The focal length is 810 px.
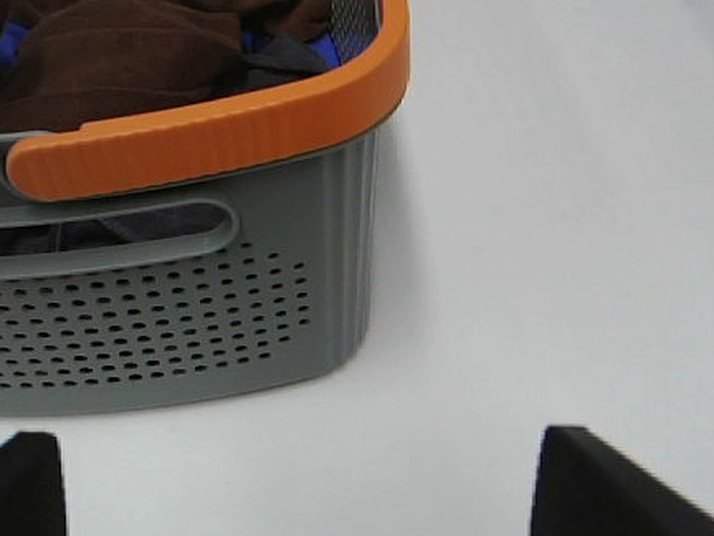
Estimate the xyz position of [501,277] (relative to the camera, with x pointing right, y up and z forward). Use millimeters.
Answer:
(81, -5, 465)

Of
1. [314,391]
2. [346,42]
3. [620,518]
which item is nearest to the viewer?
[620,518]

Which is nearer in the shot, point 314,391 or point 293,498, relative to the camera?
point 293,498

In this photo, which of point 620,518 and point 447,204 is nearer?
point 620,518

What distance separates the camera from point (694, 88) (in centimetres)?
57.2

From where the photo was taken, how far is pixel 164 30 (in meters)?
0.41

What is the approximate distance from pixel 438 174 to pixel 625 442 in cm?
20.1

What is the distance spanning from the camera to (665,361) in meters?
0.43

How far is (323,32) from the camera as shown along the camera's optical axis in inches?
20.98

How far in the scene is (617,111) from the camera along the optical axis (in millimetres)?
558

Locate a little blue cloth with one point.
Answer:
[15,37]

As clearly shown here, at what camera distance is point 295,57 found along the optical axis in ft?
1.61

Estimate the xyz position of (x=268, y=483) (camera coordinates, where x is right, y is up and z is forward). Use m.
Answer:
(-0.042, -0.102, 0.383)

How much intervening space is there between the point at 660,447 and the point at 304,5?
0.33 metres

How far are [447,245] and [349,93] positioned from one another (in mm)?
217

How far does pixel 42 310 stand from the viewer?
1.077 feet

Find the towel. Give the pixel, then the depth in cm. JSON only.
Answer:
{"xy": [126, 52], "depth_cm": 39.9}

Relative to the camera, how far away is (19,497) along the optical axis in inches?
3.86

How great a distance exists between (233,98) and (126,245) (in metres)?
0.08
